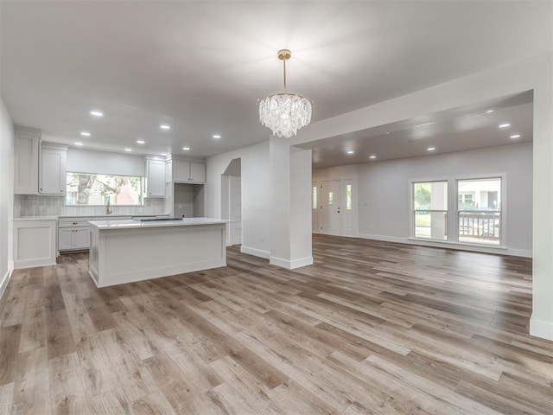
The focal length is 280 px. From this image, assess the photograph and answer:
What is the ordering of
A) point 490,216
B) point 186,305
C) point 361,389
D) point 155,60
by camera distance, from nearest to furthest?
point 361,389, point 155,60, point 186,305, point 490,216

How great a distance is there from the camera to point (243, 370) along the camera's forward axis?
2.02 meters

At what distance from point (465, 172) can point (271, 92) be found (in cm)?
616

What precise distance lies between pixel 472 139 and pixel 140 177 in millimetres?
8330

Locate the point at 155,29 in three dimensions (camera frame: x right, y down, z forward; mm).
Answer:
(-951, -1401, 2184)

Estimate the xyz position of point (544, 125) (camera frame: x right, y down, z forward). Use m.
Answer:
(2.40, -0.73, 2.47)

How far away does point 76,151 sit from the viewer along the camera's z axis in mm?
6812

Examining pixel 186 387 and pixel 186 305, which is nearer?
pixel 186 387

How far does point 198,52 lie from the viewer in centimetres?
251

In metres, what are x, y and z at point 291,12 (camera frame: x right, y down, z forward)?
(0.11, -1.39, 1.98)

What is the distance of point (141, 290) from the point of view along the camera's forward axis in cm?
387

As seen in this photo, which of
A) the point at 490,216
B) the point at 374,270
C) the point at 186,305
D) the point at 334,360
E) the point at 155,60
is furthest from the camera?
the point at 490,216

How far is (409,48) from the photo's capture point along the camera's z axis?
2.46m

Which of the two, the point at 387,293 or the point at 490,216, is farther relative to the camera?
the point at 490,216

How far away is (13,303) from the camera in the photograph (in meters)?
3.30

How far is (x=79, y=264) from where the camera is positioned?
5418mm

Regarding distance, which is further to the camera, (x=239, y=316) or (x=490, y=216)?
(x=490, y=216)

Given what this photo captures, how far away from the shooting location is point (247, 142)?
20.1 feet

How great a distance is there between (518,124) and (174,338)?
617 cm

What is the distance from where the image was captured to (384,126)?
3.78 m

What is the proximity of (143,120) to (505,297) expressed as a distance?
19.1 feet

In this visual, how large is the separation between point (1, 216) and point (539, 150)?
20.0 feet

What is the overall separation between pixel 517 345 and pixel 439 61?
2.64m
